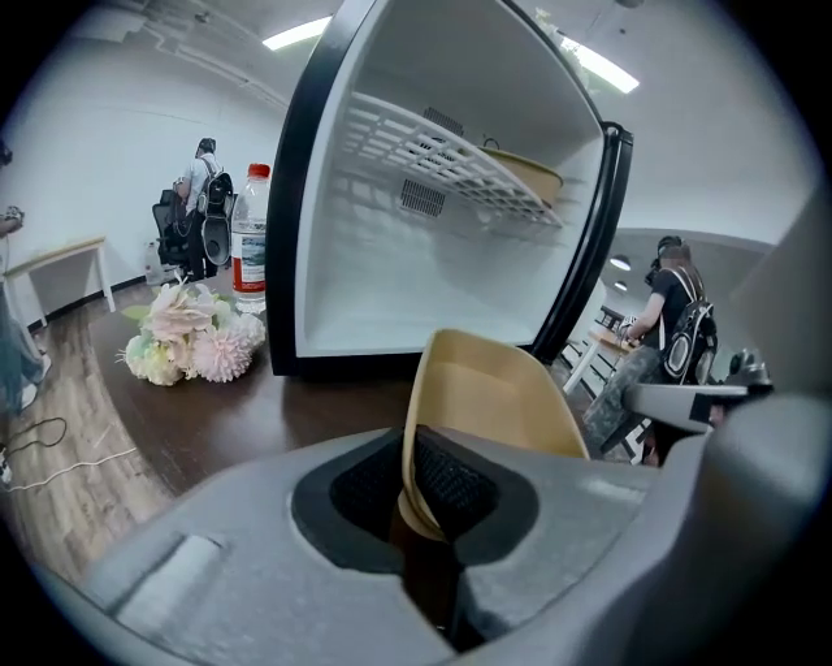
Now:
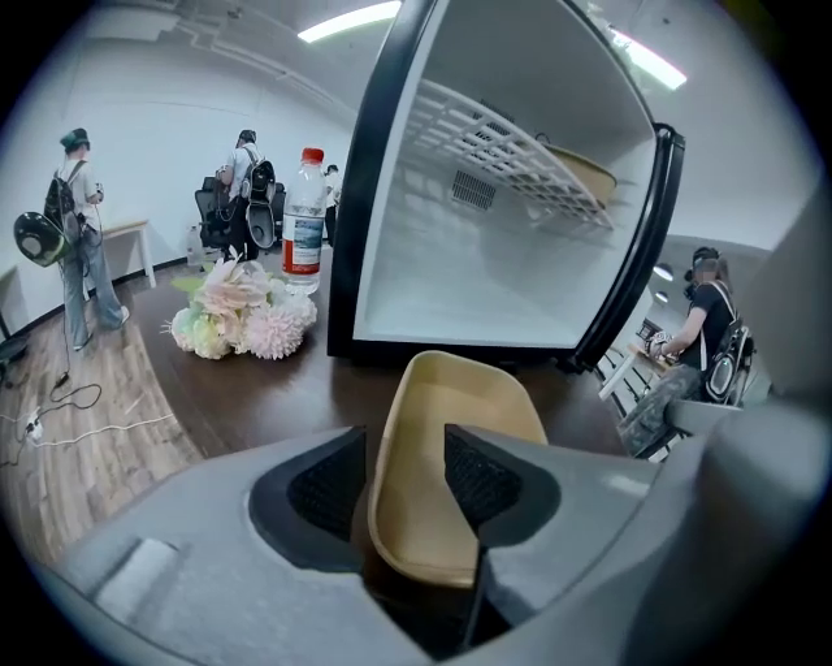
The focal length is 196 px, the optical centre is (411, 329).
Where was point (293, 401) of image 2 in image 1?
[246, 423]
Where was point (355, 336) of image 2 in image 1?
[299, 353]
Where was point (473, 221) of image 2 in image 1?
[424, 229]
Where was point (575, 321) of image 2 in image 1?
[530, 318]
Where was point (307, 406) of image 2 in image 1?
[260, 427]
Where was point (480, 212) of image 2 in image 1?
[430, 219]
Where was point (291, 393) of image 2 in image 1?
[244, 415]
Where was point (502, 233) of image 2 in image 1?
[453, 238]
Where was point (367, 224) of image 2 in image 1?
[296, 243]
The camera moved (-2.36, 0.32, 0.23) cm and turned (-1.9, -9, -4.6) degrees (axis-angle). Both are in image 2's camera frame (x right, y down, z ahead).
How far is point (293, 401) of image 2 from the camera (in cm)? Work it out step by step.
Match in image 1: (246, 423)
Lens distortion: too large to triangulate
Depth by eye ~ 15.0 cm
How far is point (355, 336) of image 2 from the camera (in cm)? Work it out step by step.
Match in image 1: (299, 353)
Lens distortion: too large to triangulate
Depth by eye ~ 16.6 cm
